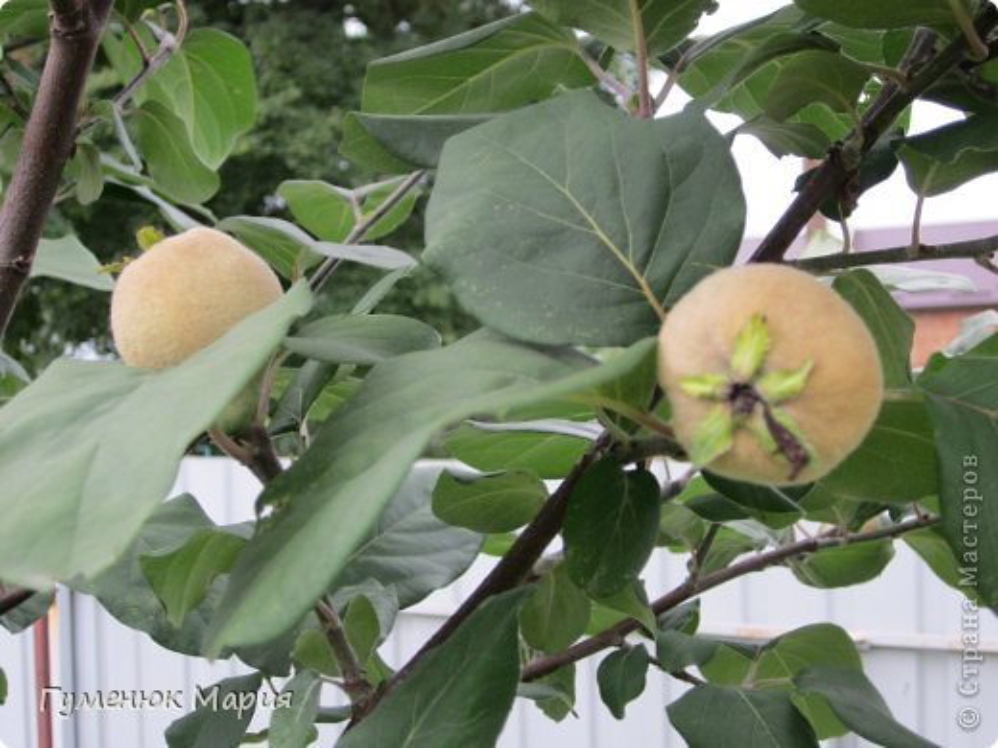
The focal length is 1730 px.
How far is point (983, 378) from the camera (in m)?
0.500
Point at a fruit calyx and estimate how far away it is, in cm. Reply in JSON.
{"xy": [751, 401], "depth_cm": 38.1}
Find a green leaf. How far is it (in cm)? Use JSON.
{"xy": [384, 463], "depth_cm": 37.3}
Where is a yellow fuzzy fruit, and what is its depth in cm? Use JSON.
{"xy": [784, 355], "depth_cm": 38.3}
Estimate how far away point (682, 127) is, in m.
0.479
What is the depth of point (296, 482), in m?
0.407
